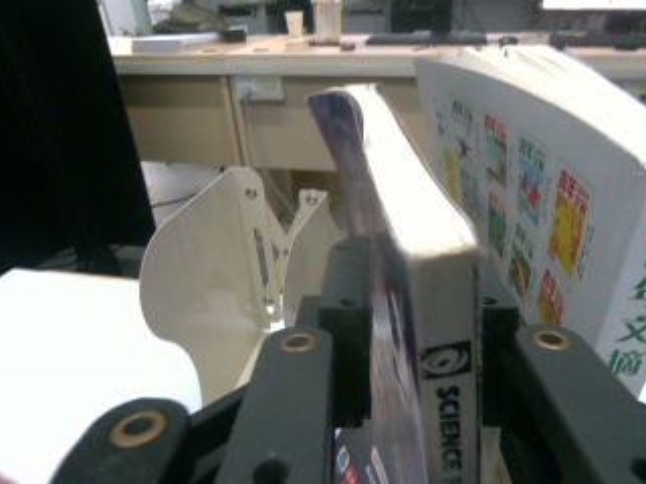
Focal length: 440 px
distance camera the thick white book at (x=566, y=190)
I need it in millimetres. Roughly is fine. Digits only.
126
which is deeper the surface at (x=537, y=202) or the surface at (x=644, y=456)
surface at (x=537, y=202)
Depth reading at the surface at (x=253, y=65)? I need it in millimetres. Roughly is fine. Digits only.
1511
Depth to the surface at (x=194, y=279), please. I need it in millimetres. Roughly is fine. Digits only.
310
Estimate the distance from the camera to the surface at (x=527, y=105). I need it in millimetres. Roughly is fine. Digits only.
145
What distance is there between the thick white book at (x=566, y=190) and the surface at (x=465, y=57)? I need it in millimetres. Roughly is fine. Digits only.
118
